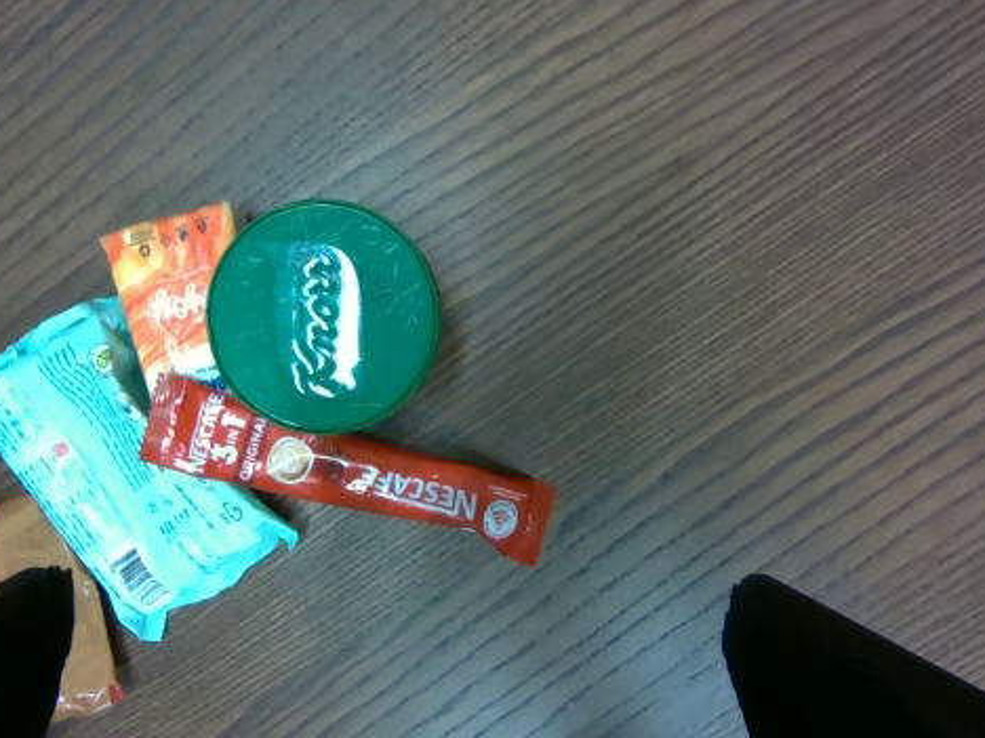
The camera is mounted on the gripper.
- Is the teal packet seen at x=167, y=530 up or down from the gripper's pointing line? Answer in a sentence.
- It's down.
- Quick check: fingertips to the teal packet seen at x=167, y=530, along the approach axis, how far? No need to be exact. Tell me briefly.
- Roughly 14 cm ahead of the tips.
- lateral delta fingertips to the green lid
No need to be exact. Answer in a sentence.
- It's 2 cm to the left.
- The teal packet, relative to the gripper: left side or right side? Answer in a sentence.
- I'm going with left.
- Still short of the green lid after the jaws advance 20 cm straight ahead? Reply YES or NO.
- NO
